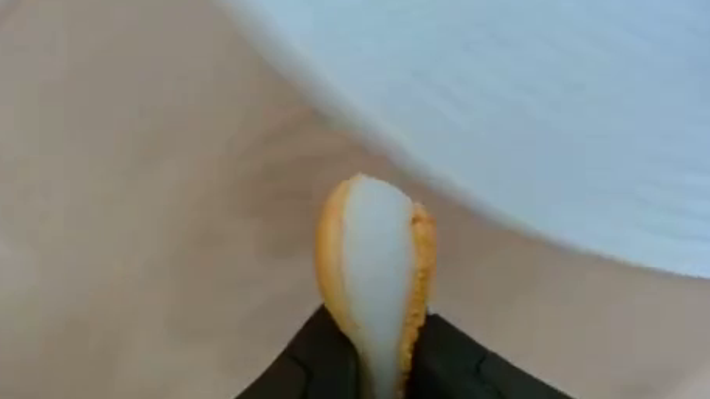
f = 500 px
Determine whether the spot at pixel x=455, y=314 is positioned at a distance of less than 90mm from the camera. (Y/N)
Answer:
N
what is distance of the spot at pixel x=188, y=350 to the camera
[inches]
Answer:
around 5.6in
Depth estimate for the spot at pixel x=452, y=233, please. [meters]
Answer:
around 0.140m
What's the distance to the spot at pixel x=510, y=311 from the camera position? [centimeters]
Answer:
around 14.9cm
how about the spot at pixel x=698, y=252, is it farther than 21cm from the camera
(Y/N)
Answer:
N
